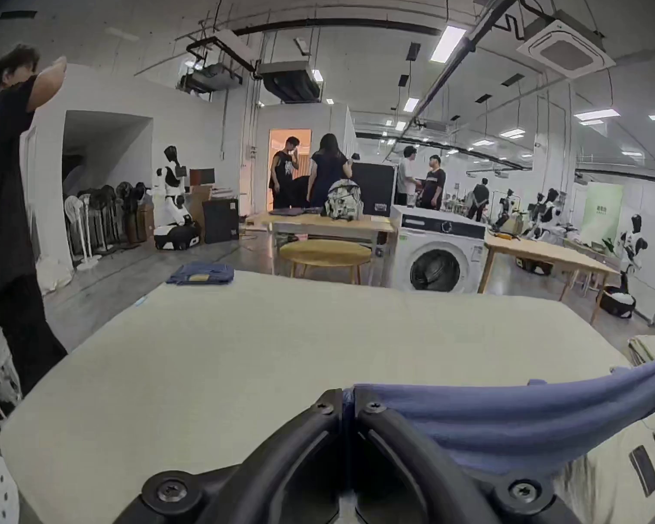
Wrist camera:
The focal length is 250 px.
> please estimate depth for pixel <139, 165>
Depth: 371.1 cm.
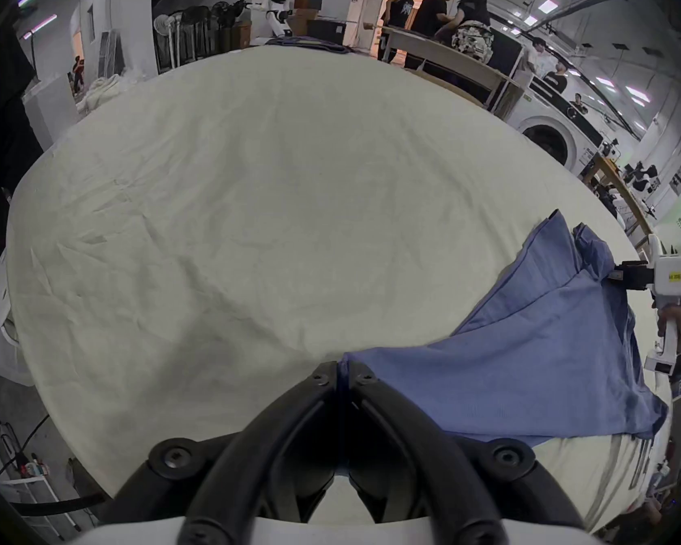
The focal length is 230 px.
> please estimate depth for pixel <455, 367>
Depth: 13.0 cm.
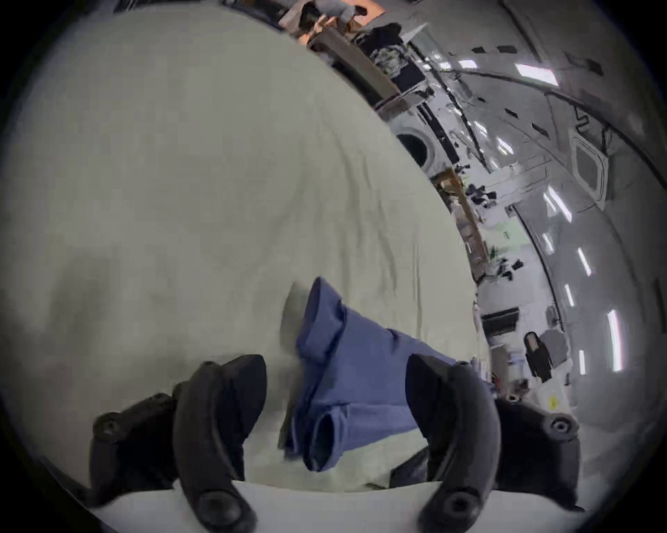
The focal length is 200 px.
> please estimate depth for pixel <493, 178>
Depth: 486.7 cm.
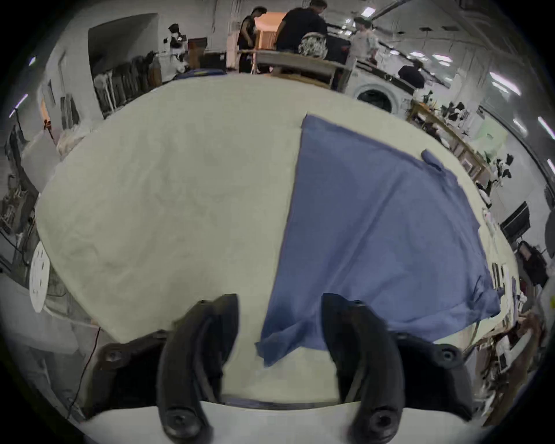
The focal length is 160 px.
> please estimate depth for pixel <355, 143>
Depth: 33.0 cm.
